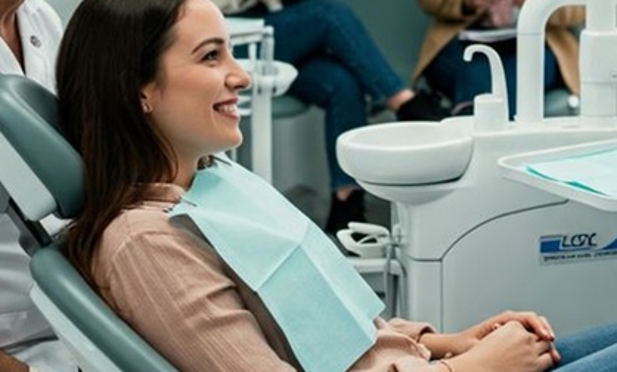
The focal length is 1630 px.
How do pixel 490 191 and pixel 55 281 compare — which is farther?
pixel 490 191

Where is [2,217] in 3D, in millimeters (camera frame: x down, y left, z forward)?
(41, 393, 2124)

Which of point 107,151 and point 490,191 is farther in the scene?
point 490,191

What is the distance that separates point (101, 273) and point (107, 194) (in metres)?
0.10

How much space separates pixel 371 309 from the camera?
6.72 feet

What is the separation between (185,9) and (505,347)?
56 cm

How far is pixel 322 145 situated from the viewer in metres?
4.91

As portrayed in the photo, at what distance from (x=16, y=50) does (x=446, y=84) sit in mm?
2378

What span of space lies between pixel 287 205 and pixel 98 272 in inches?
12.3

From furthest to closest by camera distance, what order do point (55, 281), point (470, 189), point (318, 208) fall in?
1. point (318, 208)
2. point (470, 189)
3. point (55, 281)

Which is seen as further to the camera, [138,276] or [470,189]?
[470,189]

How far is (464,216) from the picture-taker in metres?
2.53

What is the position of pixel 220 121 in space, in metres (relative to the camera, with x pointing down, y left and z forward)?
(-0.08, 0.11, 1.97)

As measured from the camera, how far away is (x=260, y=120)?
3.86m

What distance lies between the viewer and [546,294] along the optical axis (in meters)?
2.57

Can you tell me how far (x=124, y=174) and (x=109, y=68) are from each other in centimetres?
13

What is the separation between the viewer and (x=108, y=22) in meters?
1.95

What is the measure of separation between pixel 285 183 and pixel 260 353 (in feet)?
9.97

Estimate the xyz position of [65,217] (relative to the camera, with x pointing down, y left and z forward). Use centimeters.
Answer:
(4, 28, 190)

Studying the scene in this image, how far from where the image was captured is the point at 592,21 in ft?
8.44

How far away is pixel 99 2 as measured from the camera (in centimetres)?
196

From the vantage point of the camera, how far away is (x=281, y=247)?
1.94 metres

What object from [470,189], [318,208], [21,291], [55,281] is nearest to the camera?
[55,281]
